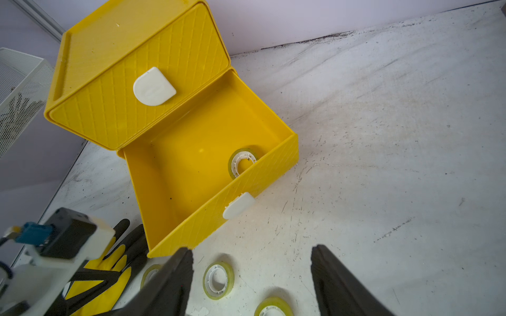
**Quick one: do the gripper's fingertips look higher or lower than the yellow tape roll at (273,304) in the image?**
higher

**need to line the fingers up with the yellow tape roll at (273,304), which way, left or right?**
right

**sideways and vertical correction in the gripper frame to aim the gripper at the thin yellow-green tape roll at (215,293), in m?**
0.050 meters to the left and 0.186 meters down

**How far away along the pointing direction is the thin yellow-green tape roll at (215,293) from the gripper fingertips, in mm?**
78 millimeters

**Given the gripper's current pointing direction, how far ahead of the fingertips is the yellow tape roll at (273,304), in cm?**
5.7 centimeters

